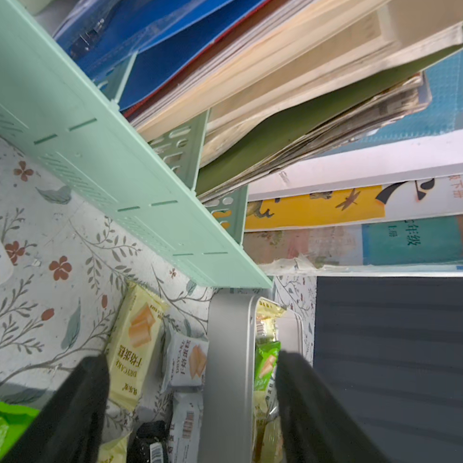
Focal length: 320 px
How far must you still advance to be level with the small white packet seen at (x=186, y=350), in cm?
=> approximately 14.7 cm
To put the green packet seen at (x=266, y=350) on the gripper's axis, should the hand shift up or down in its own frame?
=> down
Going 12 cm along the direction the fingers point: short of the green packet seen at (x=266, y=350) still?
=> yes
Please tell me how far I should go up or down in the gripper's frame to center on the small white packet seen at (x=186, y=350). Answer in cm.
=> 18.2 cm down
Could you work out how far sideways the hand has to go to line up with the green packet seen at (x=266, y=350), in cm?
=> 10.1 cm right
